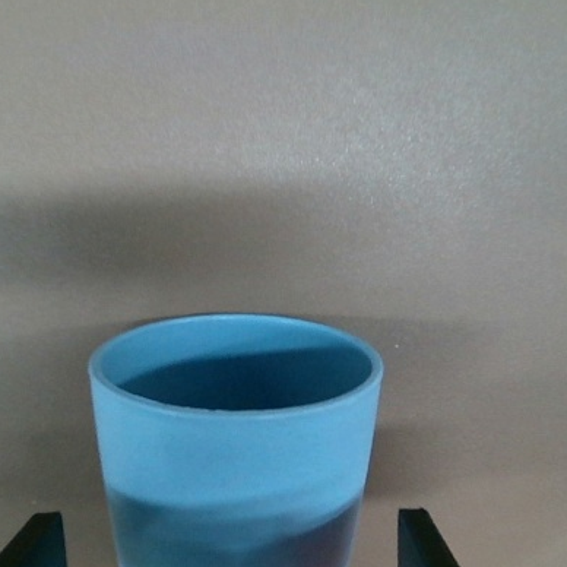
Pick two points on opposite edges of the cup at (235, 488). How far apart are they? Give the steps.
Real span ≈ 7.0 cm
Endpoints: (105, 488), (363, 488)
Span in the image = 363 - 105 = 258 px
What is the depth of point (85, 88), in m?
0.169
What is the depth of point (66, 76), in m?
0.168
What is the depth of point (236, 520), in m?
0.135
